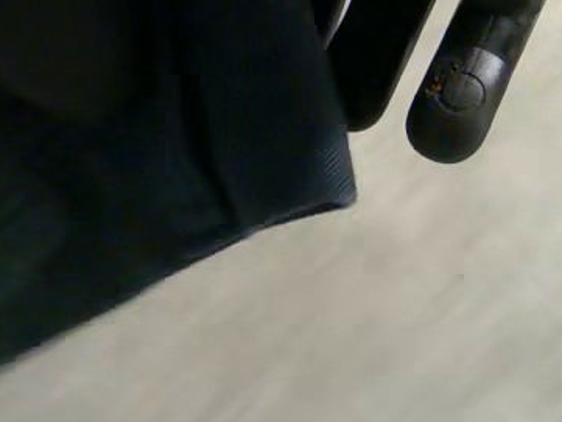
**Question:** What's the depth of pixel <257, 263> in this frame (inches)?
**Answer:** 20.9 in

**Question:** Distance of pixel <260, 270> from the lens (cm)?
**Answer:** 53.0 cm

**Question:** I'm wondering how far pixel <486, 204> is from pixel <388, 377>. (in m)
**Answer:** 0.184 m

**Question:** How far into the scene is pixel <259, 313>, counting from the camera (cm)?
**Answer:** 52.2 cm

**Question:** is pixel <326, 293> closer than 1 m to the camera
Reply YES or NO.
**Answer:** YES

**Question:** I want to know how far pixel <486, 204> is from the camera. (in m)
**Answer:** 0.582 m

